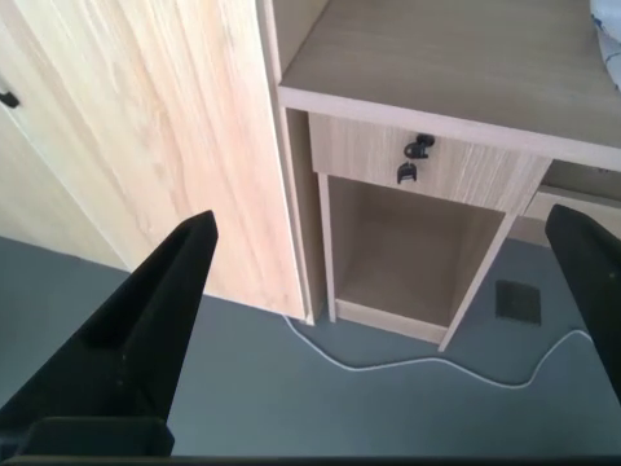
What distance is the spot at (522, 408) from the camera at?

36.2 in

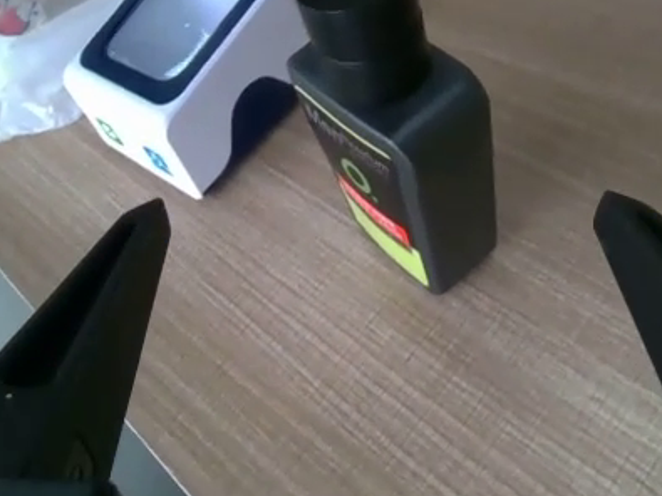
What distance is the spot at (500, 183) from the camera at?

9.8 in

